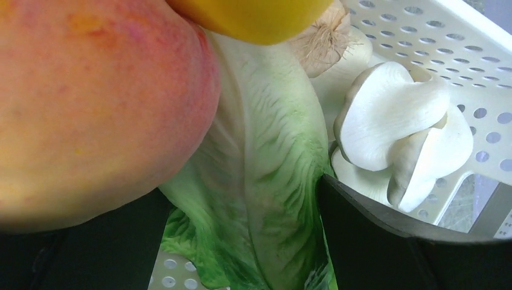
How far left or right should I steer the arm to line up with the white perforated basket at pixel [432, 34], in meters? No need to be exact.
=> Right by 0.10 m
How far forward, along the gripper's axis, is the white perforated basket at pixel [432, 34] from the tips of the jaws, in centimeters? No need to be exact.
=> 5 cm
